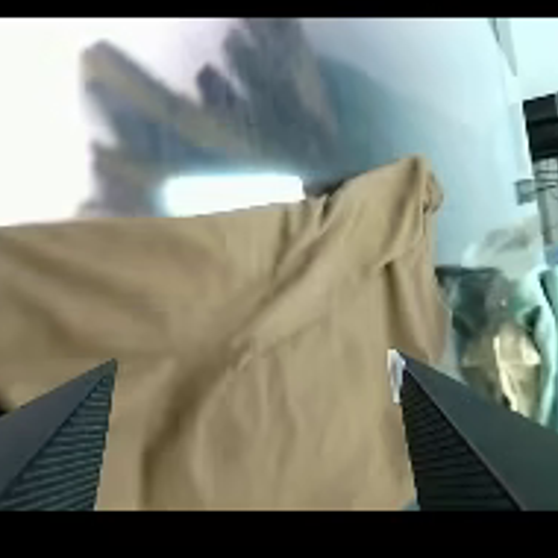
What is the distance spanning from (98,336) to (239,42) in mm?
297

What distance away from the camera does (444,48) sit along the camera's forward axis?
99.9 cm

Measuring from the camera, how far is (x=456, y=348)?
3.105 ft

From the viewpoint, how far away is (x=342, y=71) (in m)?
0.744

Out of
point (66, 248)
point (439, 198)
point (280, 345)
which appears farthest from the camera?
point (439, 198)

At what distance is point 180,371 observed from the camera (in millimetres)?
484

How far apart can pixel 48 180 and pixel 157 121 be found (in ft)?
0.368

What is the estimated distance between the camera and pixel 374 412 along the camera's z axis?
2.278 feet

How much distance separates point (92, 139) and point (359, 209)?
1.107 ft

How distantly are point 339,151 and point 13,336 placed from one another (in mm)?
423

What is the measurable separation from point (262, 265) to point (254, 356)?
0.077m

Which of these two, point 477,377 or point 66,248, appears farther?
point 477,377

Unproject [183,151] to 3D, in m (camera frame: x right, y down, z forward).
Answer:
(-0.071, -0.095, 0.522)

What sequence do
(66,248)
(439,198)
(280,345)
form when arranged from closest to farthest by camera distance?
(66,248) → (280,345) → (439,198)

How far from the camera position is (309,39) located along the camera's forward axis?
69.7 cm

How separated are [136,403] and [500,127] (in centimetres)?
90.2

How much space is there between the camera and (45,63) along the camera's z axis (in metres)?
0.425

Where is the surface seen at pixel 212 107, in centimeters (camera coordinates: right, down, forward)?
(-5.2, -13.6, 55.7)

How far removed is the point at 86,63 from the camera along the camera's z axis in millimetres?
452

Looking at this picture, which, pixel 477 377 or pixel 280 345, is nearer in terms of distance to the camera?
pixel 280 345

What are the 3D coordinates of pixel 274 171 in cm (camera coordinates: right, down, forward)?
(-0.4, -9.4, 61.7)

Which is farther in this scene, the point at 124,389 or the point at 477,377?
the point at 477,377

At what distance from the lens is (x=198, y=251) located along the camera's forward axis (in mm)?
514
